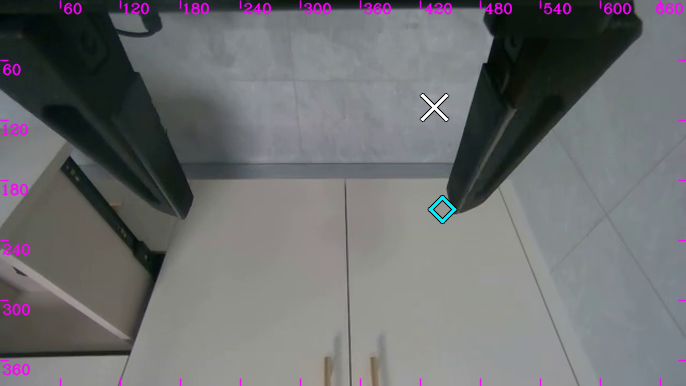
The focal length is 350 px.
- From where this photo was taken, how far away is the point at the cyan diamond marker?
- 87.8 cm
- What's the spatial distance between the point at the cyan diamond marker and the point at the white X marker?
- 26.5 cm
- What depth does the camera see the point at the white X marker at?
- 90.0 cm
